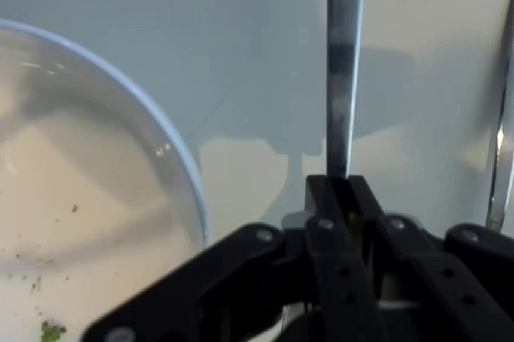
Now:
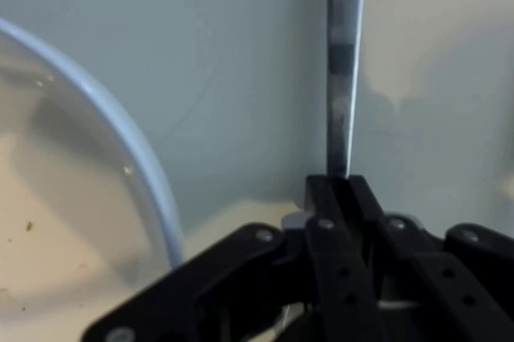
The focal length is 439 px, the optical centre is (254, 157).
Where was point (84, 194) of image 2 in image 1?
[122, 181]
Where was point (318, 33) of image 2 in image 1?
[319, 51]
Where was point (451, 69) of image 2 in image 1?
[426, 82]
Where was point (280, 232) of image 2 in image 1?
on the gripper
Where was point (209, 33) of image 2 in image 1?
[230, 49]
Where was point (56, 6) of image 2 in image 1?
[103, 24]
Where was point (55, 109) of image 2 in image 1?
[101, 110]
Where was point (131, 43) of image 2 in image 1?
[165, 57]
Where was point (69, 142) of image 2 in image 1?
[112, 137]
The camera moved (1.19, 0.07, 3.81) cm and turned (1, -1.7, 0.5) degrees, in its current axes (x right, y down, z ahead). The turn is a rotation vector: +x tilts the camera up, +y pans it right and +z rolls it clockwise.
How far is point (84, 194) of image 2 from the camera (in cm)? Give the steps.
Same point in image 1: (122, 181)
Lens distortion: small
With the camera's turn undone = (122, 181) rotated by (-1, 1.7, -0.5) degrees = (136, 190)
Parallax in x = 136 - 84 = 52 px
Pixels from centre = 136 - 254 = -118 px
Depth = (focal length * move right - pixels from centre * move ahead) / parallax = (439 * 1.19 - (-118) * 3.81) / 52 = (522.41 - (-449.58)) / 52 = 971.99 / 52 = 18.7 cm
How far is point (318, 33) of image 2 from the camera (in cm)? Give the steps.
Same point in image 1: (319, 51)
Lens distortion: small
With the camera's turn undone = (319, 51) rotated by (-1, 1.7, -0.5) degrees = (331, 58)
Parallax in y = 58 - 33 = 25 px
Pixels from centre = 58 - 157 = -99 px
Depth = (focal length * move down - pixels from centre * move ahead) / parallax = (439 * 0.07 - (-99) * 3.81) / 25 = (30.73 - (-377.19)) / 25 = 407.92 / 25 = 16.3 cm
